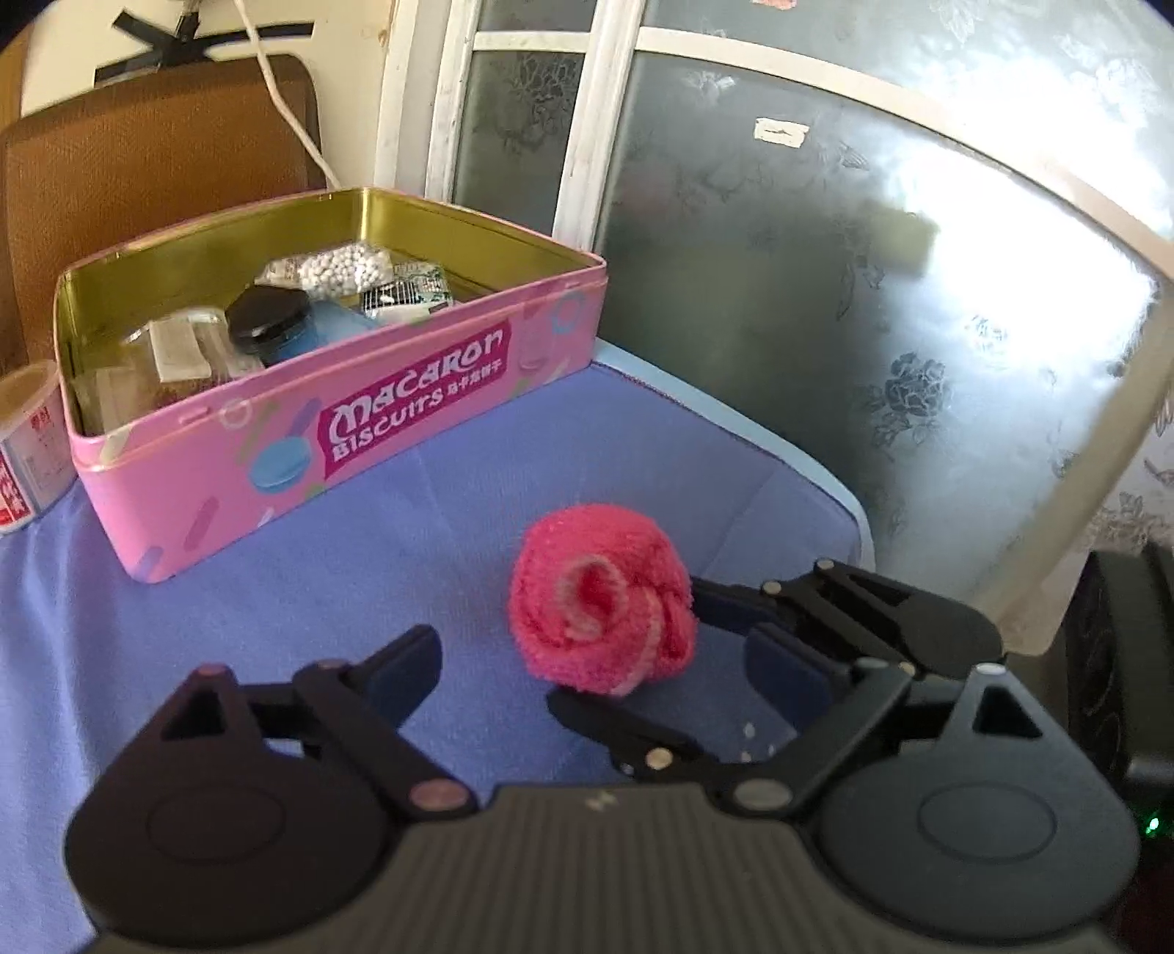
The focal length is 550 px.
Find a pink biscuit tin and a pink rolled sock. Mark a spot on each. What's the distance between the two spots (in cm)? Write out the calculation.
Pink biscuit tin: pixel (221, 456), depth: about 15.6 cm
Pink rolled sock: pixel (602, 616), depth: about 15.1 cm
Difference in the image plane: about 14.0 cm
Depth difference = 15.6 - 15.1 = 0.5 cm
Total distance = sqrt(difference in the image plane^2 + depth difference^2) = sqrt(14.0^2 + 0.5^2) = 14.0 cm
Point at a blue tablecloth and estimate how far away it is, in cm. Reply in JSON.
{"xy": [353, 579], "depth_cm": 18.3}
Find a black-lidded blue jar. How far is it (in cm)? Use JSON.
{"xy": [283, 329], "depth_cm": 21.8}
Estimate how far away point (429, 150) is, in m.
0.490
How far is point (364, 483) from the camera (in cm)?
21.7
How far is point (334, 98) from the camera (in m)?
0.394
